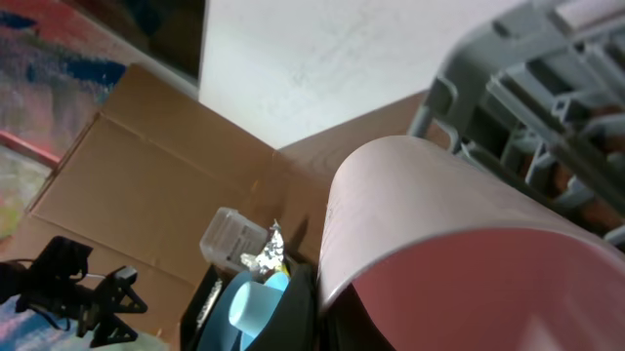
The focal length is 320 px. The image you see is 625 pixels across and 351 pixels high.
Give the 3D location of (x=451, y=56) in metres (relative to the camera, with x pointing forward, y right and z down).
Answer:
(0.255, 0.115, -0.096)

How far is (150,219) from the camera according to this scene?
1133 millimetres

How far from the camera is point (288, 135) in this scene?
1.03 metres

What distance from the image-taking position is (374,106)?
59.4cm

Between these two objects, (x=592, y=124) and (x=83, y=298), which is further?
(x=83, y=298)

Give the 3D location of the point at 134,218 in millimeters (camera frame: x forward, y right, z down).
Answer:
(1114, -620, 159)

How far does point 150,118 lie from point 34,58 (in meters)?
0.38

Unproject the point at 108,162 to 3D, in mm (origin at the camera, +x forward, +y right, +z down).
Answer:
(1095, -699, -41)

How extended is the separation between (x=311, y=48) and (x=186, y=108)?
0.81 m

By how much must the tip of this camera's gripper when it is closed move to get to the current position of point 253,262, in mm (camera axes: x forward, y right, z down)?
(540, -112, 143)

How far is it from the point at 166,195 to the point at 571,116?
1175 millimetres

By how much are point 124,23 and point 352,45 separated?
963 millimetres

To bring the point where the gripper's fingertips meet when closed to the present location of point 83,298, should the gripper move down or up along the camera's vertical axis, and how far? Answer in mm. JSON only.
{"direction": "down", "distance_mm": 200}

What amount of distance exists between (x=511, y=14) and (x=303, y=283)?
23.7 centimetres

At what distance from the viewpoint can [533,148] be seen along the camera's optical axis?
24.5cm

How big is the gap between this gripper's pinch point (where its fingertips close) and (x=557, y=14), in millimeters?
232

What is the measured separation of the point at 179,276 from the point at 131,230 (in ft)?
0.78

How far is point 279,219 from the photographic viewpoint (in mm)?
764

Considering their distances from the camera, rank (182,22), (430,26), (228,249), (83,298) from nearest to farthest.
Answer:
(430,26) < (83,298) < (228,249) < (182,22)

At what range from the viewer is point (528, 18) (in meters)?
0.21

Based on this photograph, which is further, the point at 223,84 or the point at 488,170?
the point at 223,84

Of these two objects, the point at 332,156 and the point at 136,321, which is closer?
the point at 332,156

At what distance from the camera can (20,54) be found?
39.63 inches

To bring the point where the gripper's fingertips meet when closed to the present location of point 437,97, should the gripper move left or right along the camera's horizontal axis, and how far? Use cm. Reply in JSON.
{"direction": "right", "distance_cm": 10.3}

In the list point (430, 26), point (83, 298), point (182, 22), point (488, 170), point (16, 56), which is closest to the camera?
point (488, 170)

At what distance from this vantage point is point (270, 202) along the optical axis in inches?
36.73

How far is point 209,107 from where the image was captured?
3.980ft
